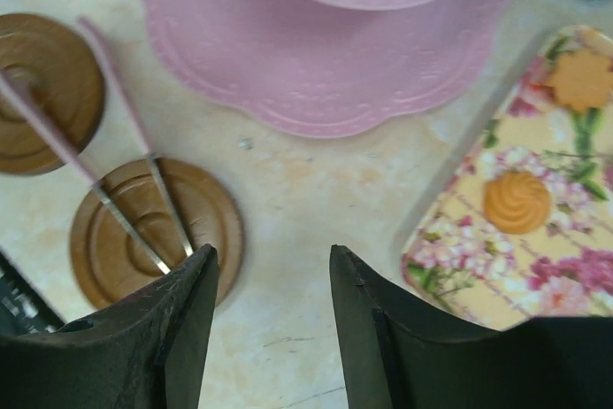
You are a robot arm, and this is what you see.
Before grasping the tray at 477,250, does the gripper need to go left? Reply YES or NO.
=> NO
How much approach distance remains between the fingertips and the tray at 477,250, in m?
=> 0.053
